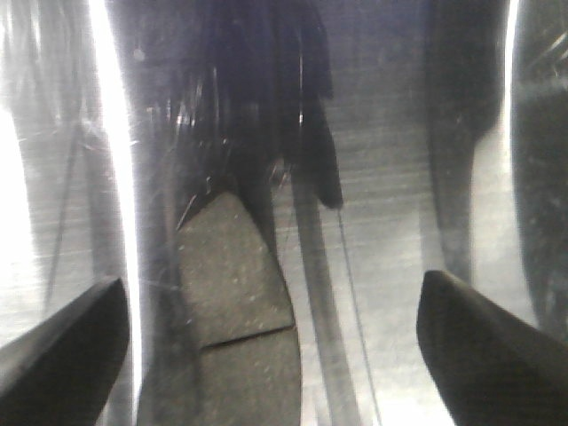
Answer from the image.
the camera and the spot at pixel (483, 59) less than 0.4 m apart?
yes
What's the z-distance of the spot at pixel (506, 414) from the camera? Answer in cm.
7.7 cm
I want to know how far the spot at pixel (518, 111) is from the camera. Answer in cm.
17.9 cm
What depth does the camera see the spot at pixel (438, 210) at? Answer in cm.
17.2 cm
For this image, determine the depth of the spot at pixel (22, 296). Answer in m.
0.155 m
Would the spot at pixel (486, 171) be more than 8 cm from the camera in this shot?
yes
